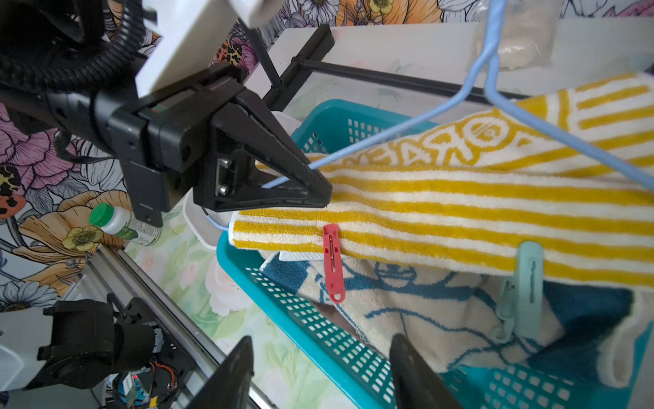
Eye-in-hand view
The red clothespin at (335, 280) lies roughly 8.3 centimetres from the fingertips.
Along the gripper's pointing direction, the striped towel at (444, 196) lies ahead of the fingertips by 10.0 centimetres.
The alignment correction needed for the striped towel at (444, 196) in the gripper's frame is 9.2 centimetres to the right and 2.1 centimetres up.
The end effector reaches the basket at (341, 122) with its fingertips after moving 2.7 centimetres to the right, 4.9 centimetres up and 29.3 centimetres forward.
The axial distance from the jaws to the mint clothespin at (518, 308) is 5.4 centimetres.
Measured against the claw, the mint clothespin at (518, 308) lies right.
